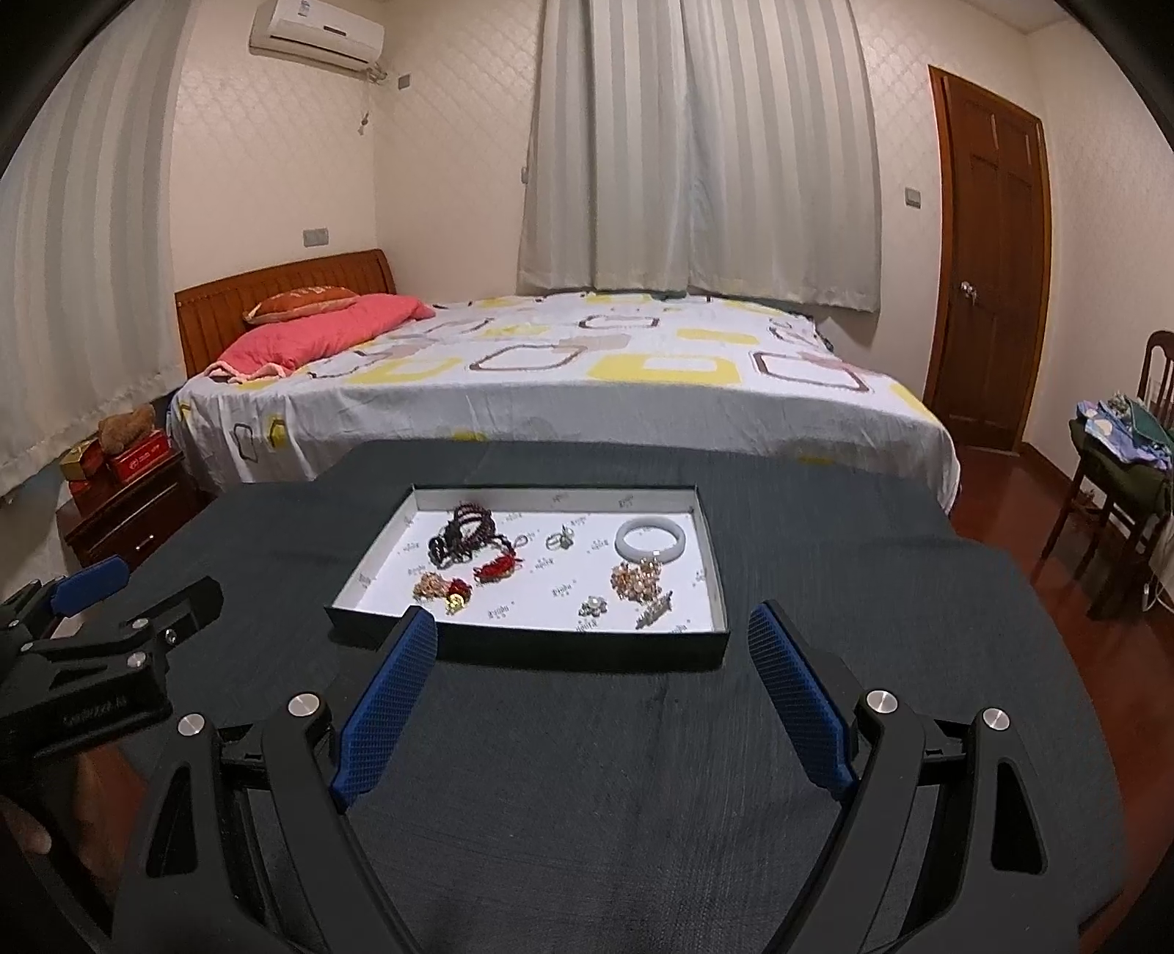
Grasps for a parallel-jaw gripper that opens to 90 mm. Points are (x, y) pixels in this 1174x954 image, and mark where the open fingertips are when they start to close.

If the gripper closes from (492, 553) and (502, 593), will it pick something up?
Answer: Yes

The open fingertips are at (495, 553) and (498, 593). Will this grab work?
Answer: Yes

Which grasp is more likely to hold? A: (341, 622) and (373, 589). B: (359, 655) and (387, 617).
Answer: B

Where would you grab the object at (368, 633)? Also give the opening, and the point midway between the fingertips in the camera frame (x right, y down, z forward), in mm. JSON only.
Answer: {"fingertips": [[350, 652], [395, 619]], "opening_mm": 50, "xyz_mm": [-183, 119, 330]}

